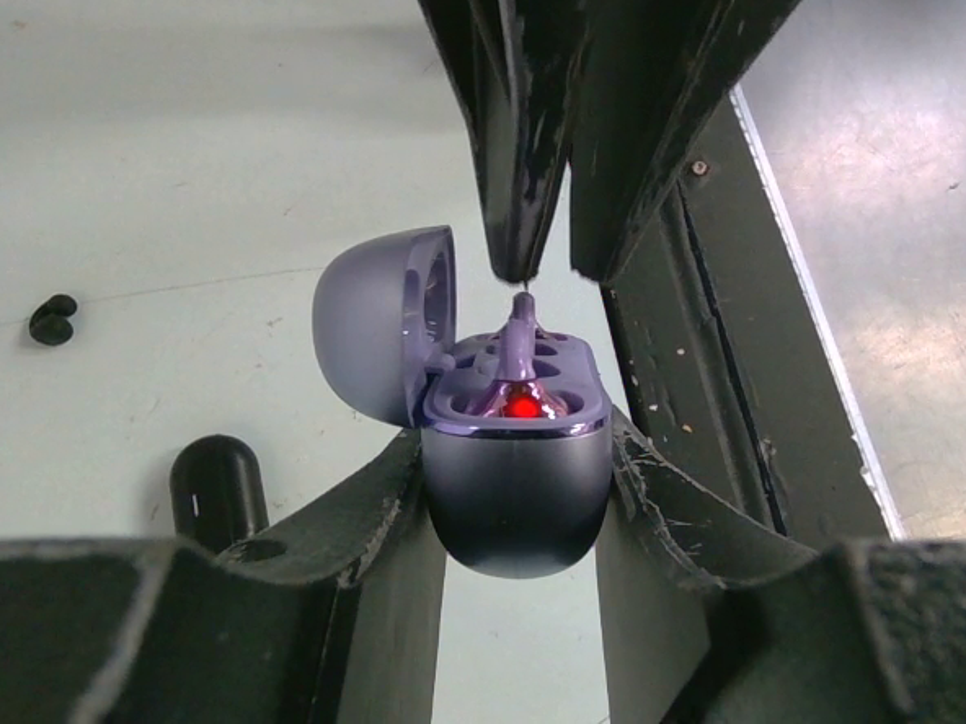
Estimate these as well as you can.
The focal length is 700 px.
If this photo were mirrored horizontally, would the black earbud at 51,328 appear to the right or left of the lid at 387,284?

right

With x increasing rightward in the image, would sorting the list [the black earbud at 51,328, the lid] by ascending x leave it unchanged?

yes

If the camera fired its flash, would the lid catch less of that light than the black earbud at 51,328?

no

